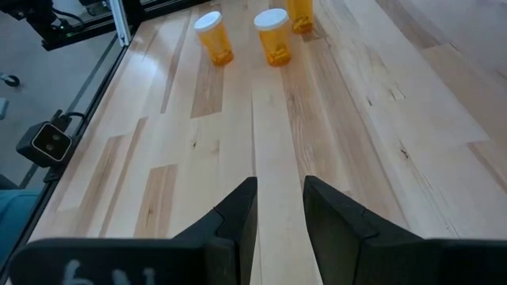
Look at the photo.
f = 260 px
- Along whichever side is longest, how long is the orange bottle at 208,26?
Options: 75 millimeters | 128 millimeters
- 75 millimeters
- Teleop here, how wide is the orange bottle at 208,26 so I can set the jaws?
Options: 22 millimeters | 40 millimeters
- 40 millimeters
